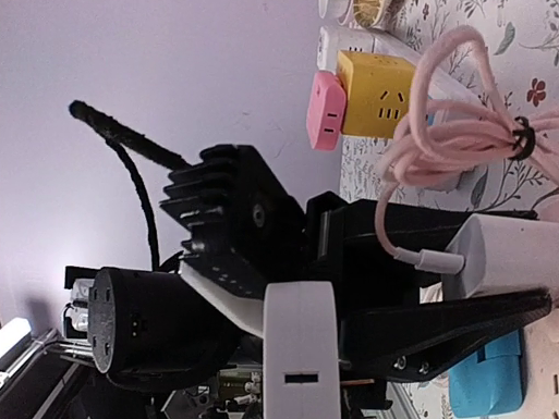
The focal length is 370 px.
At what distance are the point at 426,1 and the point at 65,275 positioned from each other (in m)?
0.519

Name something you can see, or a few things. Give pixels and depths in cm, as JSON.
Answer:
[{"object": "white plug", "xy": [520, 256], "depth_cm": 10.5}]

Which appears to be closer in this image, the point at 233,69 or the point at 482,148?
the point at 482,148

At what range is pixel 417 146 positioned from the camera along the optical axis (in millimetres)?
83

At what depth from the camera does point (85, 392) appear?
3503 millimetres

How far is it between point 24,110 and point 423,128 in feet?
3.143

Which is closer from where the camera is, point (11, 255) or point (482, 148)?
point (482, 148)

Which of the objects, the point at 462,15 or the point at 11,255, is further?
the point at 11,255

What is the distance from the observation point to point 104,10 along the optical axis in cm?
71.2

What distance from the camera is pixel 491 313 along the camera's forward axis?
110 millimetres

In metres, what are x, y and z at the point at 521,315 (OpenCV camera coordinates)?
(0.084, 0.036, 0.107)

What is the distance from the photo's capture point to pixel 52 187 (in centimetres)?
77.6

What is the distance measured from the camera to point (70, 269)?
0.420 m

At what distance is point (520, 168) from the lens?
0.184m

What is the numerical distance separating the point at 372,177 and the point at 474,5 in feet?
1.016

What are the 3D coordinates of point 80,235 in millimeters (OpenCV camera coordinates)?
(-475, 57, 798)

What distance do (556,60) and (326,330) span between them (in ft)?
0.602

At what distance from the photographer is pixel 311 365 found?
0.244 feet
